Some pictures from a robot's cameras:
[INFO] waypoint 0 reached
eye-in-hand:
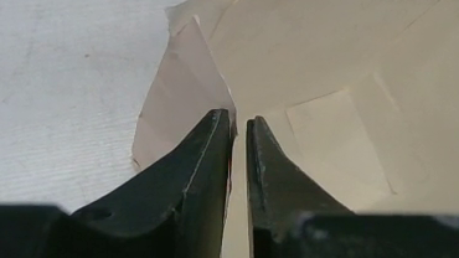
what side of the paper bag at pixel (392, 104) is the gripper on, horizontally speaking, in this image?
left
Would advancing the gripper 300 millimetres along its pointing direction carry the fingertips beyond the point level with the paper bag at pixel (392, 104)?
yes
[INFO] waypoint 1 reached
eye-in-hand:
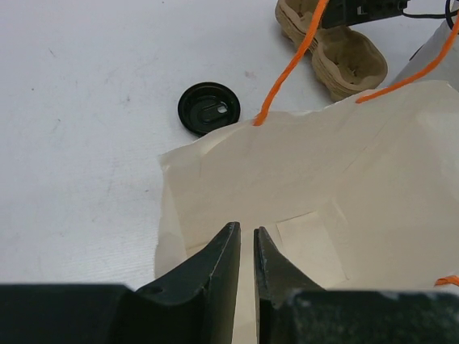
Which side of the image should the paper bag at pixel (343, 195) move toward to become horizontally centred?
left
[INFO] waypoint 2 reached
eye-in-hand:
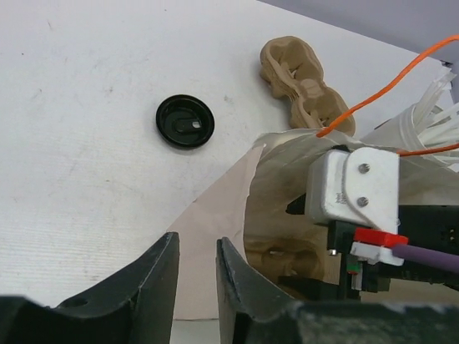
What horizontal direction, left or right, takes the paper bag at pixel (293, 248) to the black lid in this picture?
left
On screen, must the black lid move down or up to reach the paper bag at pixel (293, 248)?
down
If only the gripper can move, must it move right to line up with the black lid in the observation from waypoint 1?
no
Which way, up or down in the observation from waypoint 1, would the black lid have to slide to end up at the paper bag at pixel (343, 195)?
down
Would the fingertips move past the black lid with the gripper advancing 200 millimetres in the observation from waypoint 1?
no
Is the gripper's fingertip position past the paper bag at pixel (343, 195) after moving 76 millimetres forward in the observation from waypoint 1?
no
